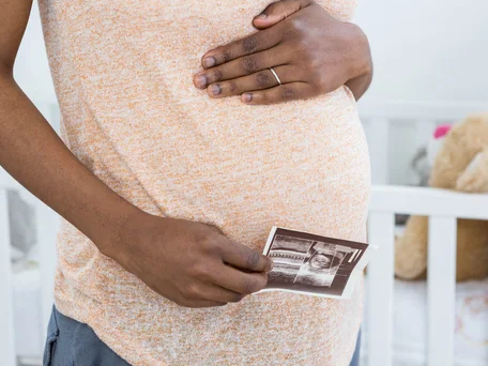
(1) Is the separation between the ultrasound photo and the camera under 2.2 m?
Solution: Yes
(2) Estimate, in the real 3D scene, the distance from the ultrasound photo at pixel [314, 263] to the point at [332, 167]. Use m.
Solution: roughly 0.10 m
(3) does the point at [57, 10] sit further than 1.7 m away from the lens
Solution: No
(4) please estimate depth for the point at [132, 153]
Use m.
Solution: Maybe 1.07 m.
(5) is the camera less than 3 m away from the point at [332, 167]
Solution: Yes
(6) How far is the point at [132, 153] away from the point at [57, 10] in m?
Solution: The distance is about 0.15 m.
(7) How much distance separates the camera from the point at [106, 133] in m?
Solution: 1.07 m.
